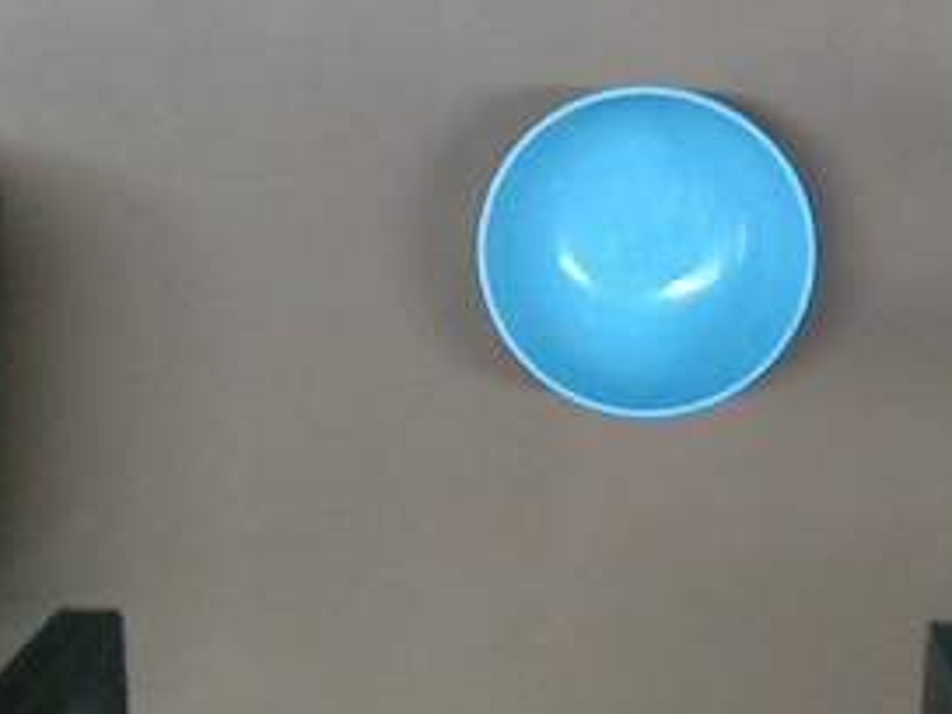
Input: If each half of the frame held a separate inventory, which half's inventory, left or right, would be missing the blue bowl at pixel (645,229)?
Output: left
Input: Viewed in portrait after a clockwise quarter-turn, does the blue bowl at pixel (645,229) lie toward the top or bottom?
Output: bottom
